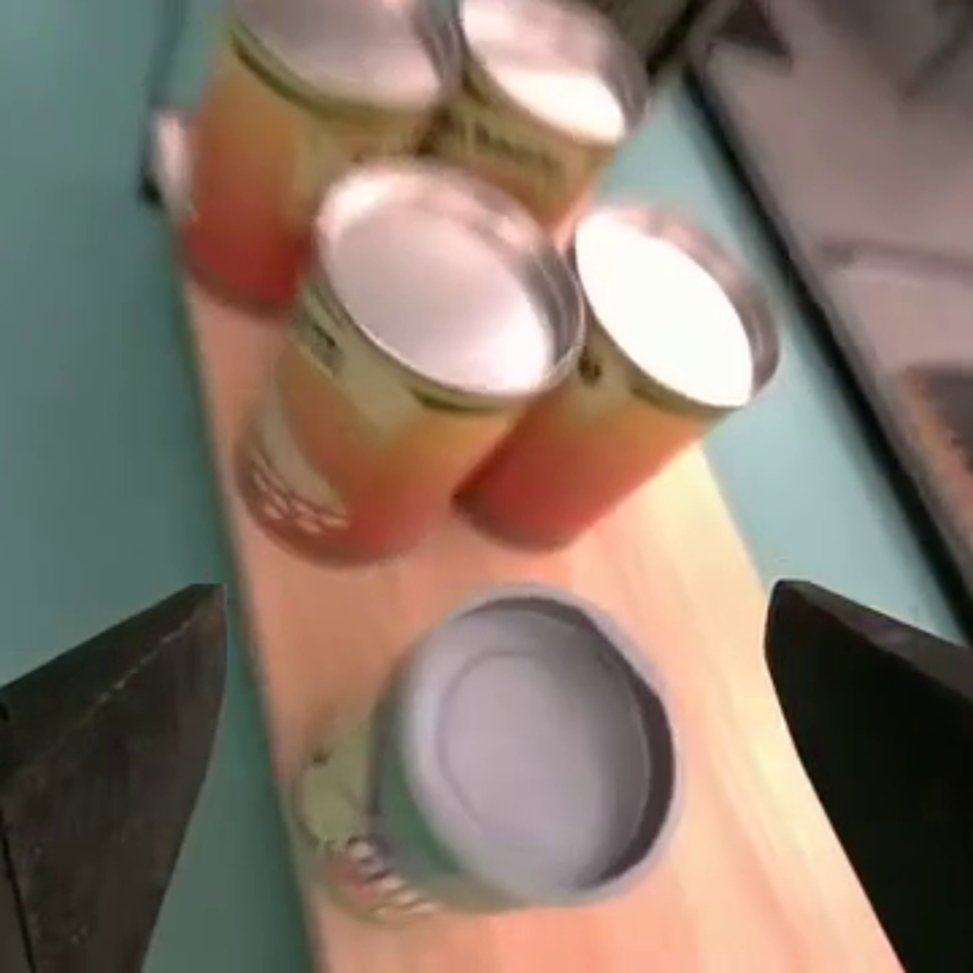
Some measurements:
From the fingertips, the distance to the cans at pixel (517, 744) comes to 77 millimeters.
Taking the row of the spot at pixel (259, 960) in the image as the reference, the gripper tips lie above it.
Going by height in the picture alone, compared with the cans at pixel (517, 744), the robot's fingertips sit higher.
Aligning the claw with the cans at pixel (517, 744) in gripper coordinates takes 5 millimeters to the right and 56 millimeters down.
